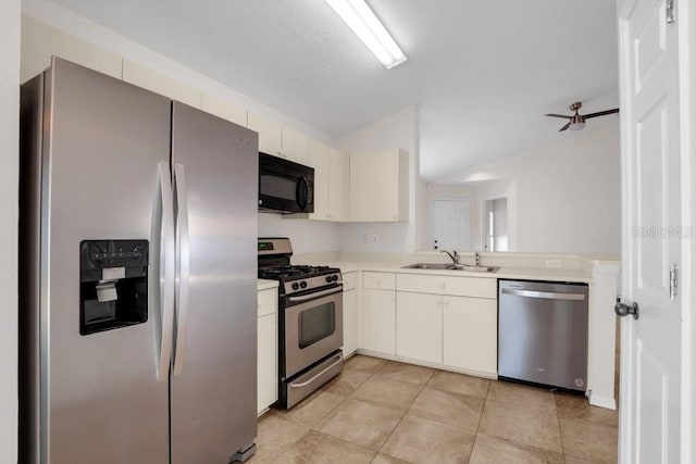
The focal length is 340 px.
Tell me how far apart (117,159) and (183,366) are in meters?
0.88

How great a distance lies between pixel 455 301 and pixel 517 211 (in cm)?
387

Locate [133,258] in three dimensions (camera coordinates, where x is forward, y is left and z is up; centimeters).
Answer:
(128, 80, -10)

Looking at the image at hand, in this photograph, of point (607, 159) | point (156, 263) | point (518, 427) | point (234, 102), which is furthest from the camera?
point (607, 159)

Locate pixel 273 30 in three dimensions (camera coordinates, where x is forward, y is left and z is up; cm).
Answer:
(217, 48, 128)

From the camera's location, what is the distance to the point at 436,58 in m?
2.76

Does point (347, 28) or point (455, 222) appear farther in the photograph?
point (455, 222)

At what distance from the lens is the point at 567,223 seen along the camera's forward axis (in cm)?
538

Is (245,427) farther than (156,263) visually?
Yes

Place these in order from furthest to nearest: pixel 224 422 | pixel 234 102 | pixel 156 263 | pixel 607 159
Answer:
pixel 607 159
pixel 234 102
pixel 224 422
pixel 156 263

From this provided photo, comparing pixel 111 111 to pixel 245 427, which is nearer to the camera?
pixel 111 111

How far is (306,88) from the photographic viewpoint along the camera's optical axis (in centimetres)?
294

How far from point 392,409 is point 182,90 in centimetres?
241

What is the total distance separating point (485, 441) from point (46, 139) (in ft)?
8.11

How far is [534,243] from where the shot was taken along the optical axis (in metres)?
5.77

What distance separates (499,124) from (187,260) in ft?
14.3

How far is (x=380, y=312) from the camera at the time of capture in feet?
10.6

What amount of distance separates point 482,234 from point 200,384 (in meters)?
6.59

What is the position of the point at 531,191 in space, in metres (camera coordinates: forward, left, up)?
(5.80, -3.12, 0.69)

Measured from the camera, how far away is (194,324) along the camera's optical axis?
151 centimetres

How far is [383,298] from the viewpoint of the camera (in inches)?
127

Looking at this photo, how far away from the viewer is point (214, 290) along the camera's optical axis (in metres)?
1.61

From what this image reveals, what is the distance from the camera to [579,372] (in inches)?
96.9
